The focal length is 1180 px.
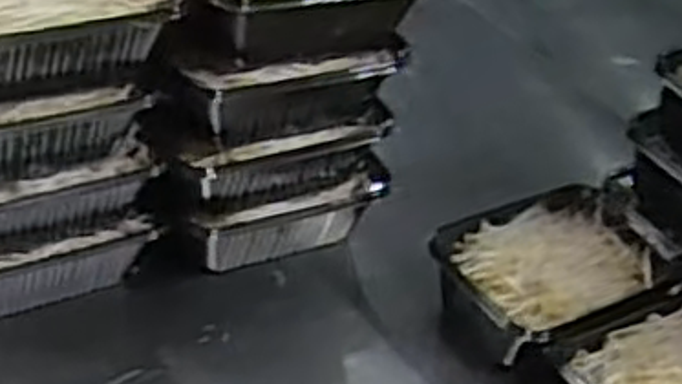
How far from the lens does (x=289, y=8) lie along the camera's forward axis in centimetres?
78.0

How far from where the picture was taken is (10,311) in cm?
83.1

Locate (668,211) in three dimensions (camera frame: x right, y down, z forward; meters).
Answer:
(0.254, 0.015, 0.946)

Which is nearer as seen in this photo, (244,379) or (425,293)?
(244,379)

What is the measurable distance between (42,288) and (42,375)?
68mm

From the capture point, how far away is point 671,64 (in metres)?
0.924

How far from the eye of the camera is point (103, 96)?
29.32 inches

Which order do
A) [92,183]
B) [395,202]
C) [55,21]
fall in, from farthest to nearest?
1. [395,202]
2. [92,183]
3. [55,21]

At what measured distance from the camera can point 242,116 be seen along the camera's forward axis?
81.7 cm

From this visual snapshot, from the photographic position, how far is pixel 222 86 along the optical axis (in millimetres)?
795

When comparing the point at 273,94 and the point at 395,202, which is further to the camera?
the point at 395,202

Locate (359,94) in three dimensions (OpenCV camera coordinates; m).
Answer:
(0.013, -0.071, 0.862)

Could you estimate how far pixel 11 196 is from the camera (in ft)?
2.494

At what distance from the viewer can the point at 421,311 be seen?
0.916m

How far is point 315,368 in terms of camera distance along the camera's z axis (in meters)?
0.860

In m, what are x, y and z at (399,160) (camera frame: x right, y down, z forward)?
(0.051, -0.028, 1.047)

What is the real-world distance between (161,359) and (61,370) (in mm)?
72

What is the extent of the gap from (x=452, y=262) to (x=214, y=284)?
180 millimetres

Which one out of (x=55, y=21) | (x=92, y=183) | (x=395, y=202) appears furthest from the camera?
(x=395, y=202)

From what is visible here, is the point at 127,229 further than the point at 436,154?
No

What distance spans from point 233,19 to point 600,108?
23.47 inches

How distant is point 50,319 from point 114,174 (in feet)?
0.423

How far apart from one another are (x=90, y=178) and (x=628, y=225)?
43.5 centimetres
